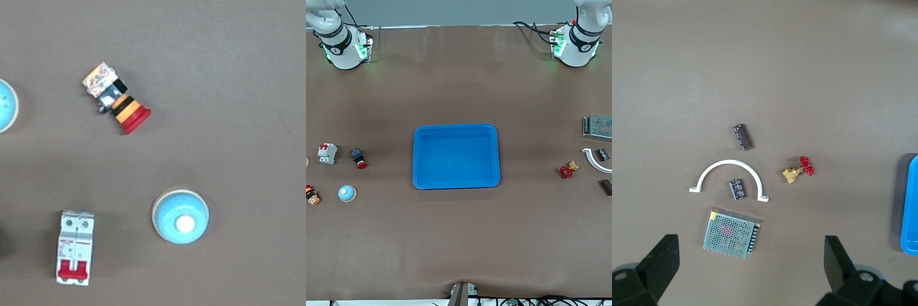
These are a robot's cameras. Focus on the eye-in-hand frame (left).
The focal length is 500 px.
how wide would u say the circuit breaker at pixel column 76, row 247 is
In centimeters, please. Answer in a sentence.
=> The span of the circuit breaker at pixel column 76, row 247 from edge to edge is 3.6 cm.
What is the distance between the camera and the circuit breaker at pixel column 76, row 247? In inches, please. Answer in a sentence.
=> The depth of the circuit breaker at pixel column 76, row 247 is 20.5 in.
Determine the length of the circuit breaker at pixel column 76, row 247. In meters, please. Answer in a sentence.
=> From one end to the other, the circuit breaker at pixel column 76, row 247 is roughly 0.079 m.
